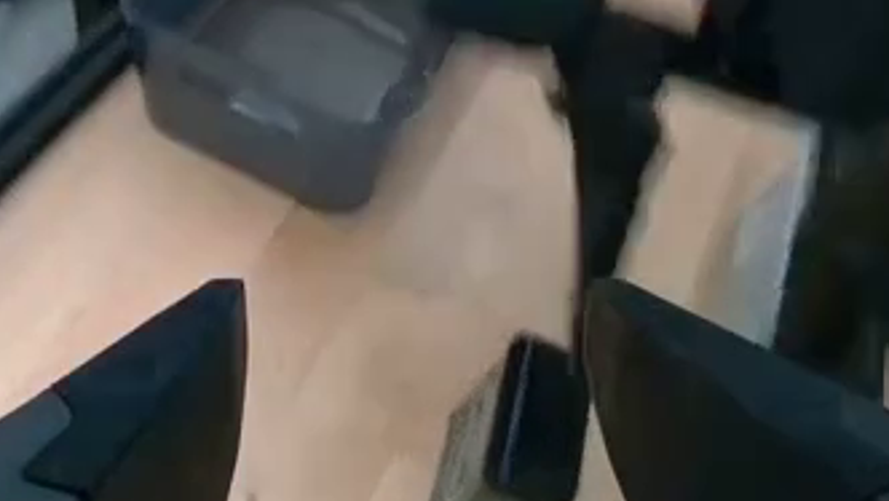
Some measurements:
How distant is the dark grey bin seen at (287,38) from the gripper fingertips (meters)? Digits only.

0.378

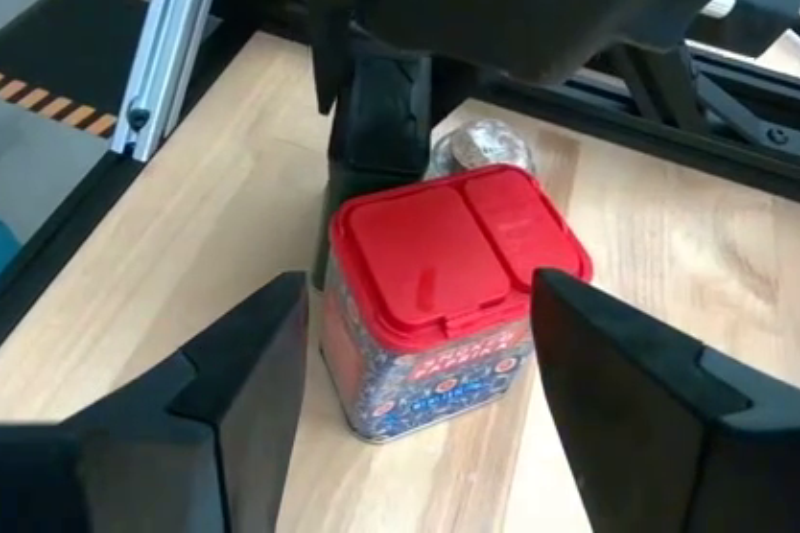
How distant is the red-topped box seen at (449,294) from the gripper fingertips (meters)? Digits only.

0.051

